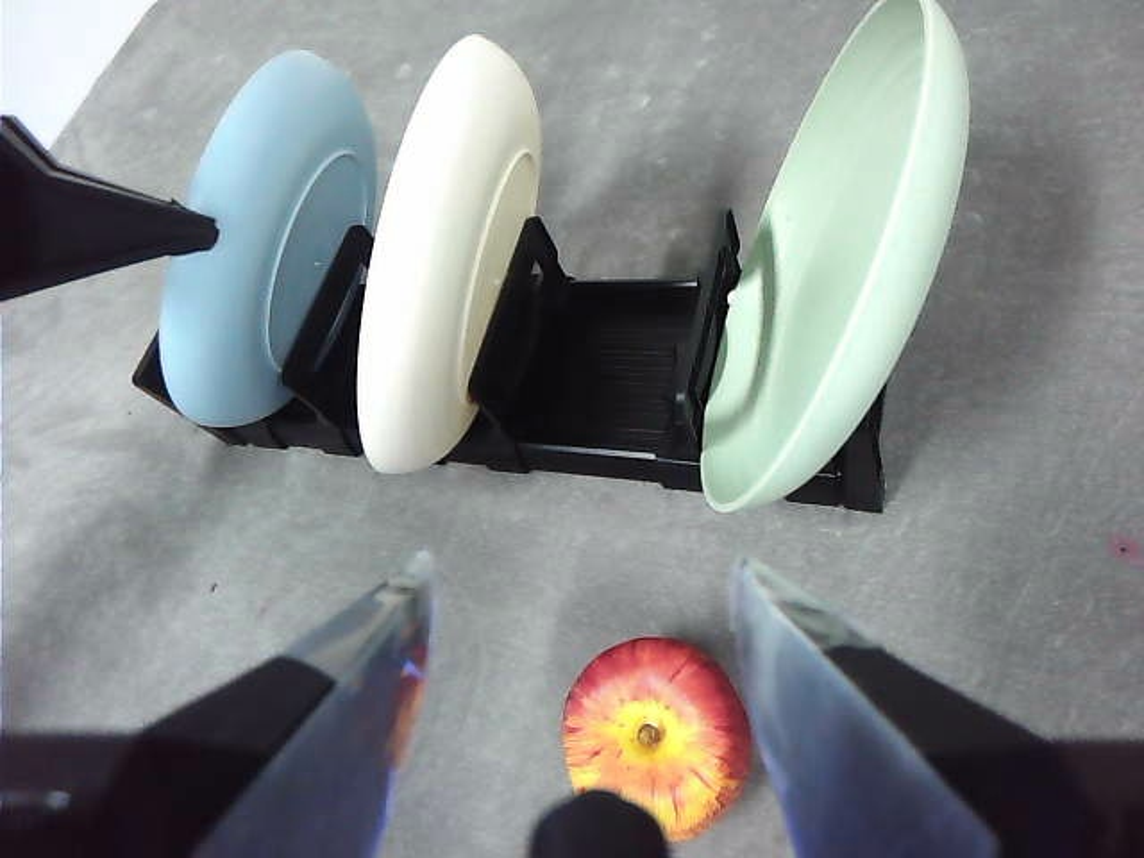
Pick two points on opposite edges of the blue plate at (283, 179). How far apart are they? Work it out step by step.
Actual size ≈ 18.3 cm
Opposite edges: (182, 411), (342, 74)
Size in pixels = √((342 − 182)² + (411 − 74)²) = 373 px
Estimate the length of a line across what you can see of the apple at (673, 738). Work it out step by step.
Actual size ≈ 7.0 cm
Opposite edges: (572, 686), (746, 776)
Size in pixels = √((746 − 572)² + (776 − 686)²) = 196 px
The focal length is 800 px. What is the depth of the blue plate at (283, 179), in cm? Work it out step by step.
Depth = focal length × actual size / size in pixels = 800 × 18.3 / 373 = 39.2 cm
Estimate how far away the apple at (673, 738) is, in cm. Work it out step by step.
Depth = focal length × actual size / size in pixels = 800 × 7.0 / 196 = 28.6 cm
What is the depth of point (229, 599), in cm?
45.9
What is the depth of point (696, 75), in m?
0.532
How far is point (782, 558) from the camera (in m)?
0.360
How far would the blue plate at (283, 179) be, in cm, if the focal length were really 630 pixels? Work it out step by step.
Depth = focal length × actual size / size in pixels = 630 × 18.3 / 373 = 30.9 cm
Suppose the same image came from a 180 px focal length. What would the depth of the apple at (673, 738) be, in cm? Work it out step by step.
Depth = focal length × actual size / size in pixels = 180 × 7.0 / 196 = 6.4 cm
